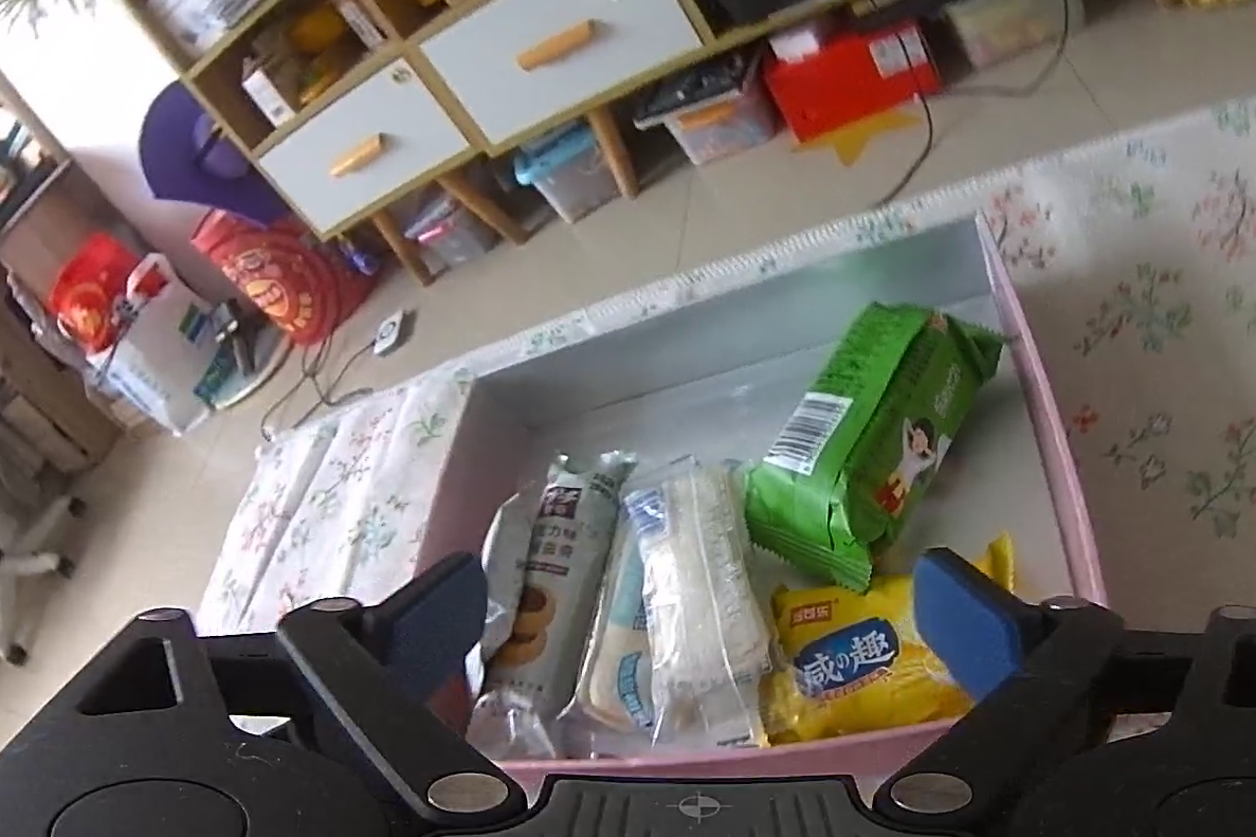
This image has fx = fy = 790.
the green packet located at (x=876, y=436) estimated length (meters)	0.10
breadth of the green packet located at (x=876, y=436) (meters)	0.05
deeper of the white cookie packet located at (x=548, y=542) and the yellow packet located at (x=860, y=674)	white cookie packet
